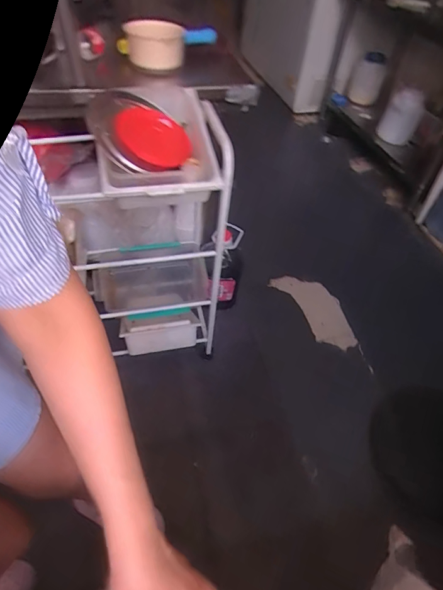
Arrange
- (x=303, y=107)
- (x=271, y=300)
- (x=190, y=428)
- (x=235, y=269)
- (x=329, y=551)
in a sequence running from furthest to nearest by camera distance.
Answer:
(x=303, y=107) > (x=271, y=300) > (x=235, y=269) > (x=190, y=428) > (x=329, y=551)

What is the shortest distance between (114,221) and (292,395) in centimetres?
79.8

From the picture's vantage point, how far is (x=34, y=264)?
0.31 metres

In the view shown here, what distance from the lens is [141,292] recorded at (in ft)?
4.20

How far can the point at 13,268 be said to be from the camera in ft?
0.99

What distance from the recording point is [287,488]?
41.42 inches

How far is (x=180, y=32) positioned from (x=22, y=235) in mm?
812

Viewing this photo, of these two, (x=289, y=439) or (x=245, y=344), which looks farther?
(x=245, y=344)

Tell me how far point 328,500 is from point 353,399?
368mm

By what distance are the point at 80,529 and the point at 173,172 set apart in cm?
76.5

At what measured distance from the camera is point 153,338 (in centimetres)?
104.7

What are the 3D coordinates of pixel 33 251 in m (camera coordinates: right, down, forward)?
(-0.151, -0.035, 0.302)

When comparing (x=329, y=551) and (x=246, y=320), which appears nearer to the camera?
(x=329, y=551)

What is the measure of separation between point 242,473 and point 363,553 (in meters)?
0.35

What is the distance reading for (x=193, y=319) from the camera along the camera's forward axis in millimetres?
1124

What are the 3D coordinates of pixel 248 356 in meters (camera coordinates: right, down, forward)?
(0.093, 0.215, 1.309)

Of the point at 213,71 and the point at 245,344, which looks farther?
the point at 245,344

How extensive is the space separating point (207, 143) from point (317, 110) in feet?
5.53

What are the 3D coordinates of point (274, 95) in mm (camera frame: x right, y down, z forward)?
(362, -1371, 2596)

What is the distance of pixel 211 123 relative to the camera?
2.682ft

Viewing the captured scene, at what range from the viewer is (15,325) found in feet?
1.06

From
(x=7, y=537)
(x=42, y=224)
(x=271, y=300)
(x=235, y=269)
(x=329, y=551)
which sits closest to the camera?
(x=42, y=224)

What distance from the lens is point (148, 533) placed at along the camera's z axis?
313mm
